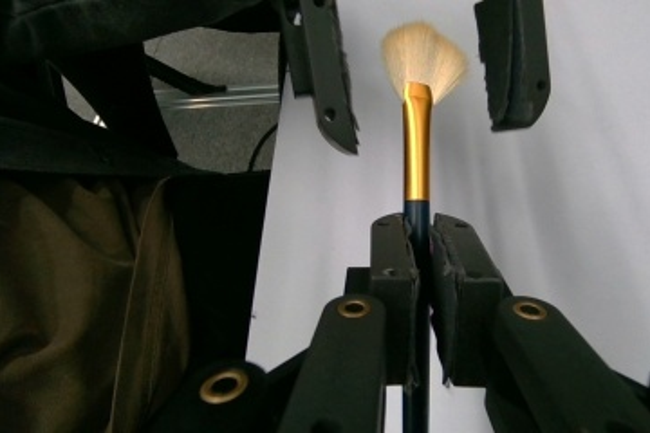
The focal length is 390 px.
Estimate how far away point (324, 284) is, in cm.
22.4
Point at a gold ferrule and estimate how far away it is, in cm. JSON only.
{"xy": [417, 94], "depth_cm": 9.5}
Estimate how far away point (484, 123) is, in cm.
27.8
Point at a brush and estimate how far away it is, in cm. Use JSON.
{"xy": [425, 62], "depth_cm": 9.6}
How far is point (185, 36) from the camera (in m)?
1.309
